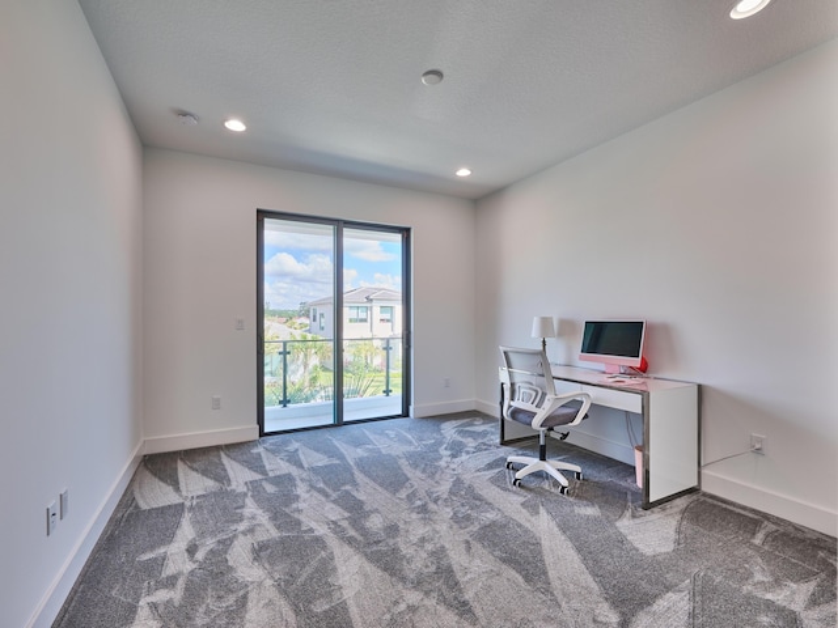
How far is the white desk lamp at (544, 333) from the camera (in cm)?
365.4
